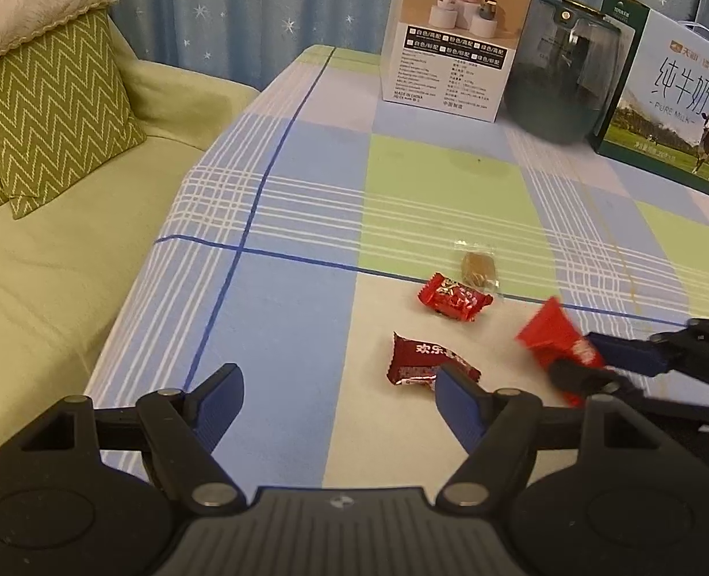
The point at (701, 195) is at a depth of 44.7 centimetres.
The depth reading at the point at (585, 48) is 36.8 centimetres.
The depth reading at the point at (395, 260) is 28.0 centimetres.
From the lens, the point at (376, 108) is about 42.4 centimetres away.
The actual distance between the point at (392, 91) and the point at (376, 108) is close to 3.4 centimetres.
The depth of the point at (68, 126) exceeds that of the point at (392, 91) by 27.9 centimetres.
